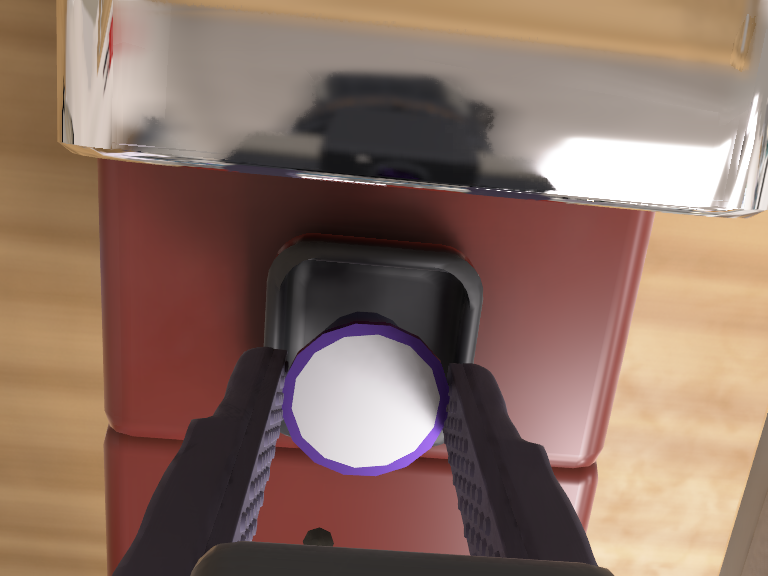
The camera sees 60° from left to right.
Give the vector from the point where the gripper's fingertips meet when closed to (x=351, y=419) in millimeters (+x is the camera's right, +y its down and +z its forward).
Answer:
(-3, 7, -9)

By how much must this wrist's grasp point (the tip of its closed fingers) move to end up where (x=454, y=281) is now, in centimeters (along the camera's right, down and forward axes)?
(2.5, -2.6, 2.7)

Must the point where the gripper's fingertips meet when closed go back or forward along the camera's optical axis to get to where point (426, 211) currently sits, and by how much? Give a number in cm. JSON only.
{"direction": "forward", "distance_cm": 2.8}

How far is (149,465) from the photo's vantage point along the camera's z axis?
0.713ft

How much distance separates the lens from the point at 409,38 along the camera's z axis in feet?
0.230

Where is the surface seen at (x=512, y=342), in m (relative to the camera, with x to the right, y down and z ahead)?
(0.040, 0.017, 0.208)

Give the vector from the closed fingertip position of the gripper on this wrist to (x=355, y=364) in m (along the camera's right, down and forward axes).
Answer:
(-0.002, -0.007, -0.013)

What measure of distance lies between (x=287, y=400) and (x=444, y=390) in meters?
0.037

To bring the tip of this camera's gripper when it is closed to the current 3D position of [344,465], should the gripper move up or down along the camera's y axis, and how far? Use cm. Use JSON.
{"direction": "down", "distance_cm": 1.8}

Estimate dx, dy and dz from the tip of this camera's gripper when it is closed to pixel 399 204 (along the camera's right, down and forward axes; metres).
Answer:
(0.009, -0.049, 0.027)

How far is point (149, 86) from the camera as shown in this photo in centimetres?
7.0

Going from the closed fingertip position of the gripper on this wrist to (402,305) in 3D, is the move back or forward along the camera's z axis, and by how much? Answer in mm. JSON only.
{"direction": "forward", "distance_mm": 31}

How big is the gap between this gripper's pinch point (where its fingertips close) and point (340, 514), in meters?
0.079

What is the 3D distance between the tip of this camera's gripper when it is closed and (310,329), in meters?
0.039

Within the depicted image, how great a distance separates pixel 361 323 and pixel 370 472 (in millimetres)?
39

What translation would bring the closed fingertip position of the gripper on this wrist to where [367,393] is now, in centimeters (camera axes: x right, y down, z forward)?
(0.1, 0.0, -1.1)

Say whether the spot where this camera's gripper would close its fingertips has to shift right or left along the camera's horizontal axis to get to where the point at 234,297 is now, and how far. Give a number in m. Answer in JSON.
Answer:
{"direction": "left", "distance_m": 0.041}

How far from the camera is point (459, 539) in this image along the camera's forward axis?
0.752ft

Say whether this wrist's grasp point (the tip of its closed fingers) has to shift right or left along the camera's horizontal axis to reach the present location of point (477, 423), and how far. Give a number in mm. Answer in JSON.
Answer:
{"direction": "right", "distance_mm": 24}

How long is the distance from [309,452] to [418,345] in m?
0.037
